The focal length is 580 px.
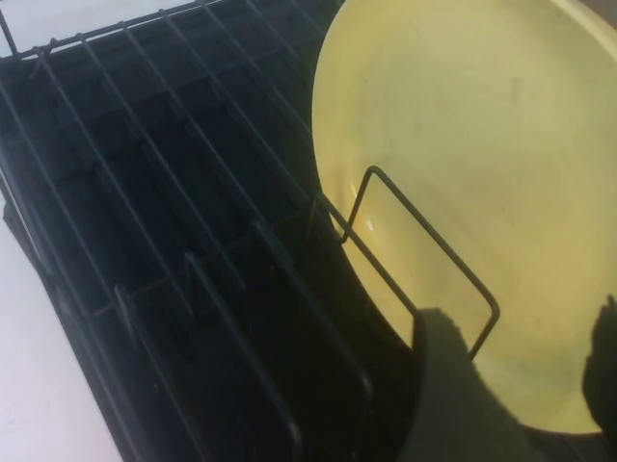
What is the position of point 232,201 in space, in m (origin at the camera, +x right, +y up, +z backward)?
(-0.039, 0.021, -0.333)

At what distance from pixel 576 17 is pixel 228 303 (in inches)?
8.11

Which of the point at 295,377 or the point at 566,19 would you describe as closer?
the point at 566,19

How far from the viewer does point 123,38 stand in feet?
1.268

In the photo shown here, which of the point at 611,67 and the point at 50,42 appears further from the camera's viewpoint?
the point at 50,42

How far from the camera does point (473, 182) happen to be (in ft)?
0.762

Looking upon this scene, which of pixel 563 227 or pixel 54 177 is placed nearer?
pixel 563 227

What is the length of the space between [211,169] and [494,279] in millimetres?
176

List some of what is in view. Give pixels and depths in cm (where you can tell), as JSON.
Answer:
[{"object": "holder wire", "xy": [435, 234]}, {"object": "plate", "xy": [482, 173], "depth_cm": 22.7}]

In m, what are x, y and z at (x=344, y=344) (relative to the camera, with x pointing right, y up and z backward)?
(0.022, -0.054, -0.294)

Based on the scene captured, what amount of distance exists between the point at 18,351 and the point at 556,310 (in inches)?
10.32

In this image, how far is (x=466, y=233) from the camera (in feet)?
0.810

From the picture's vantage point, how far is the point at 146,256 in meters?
0.312

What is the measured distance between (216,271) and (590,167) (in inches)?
7.48

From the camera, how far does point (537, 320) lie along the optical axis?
23.0 cm

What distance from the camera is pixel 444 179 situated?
246 millimetres

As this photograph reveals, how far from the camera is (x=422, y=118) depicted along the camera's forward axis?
24.5 cm

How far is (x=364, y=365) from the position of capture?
293mm
